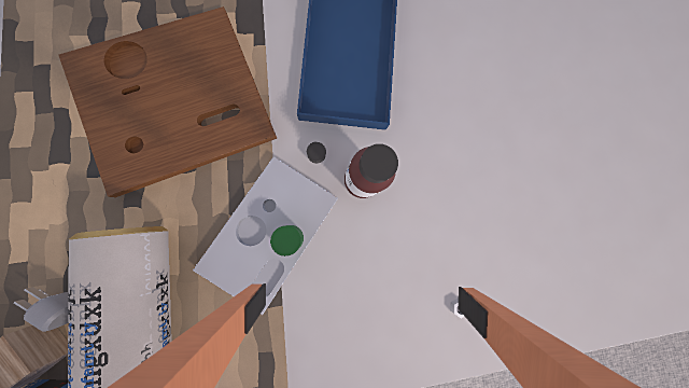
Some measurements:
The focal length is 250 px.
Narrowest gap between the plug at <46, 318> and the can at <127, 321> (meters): 0.021 m
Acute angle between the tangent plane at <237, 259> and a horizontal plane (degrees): 0 deg
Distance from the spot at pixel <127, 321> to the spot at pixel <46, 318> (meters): 0.084 m
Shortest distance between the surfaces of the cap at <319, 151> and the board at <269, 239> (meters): 0.019 m
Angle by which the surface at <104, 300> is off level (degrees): 17 deg
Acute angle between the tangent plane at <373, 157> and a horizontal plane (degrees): 0 deg
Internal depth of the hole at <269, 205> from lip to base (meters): 0.009 m
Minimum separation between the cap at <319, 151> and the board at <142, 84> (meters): 0.036 m
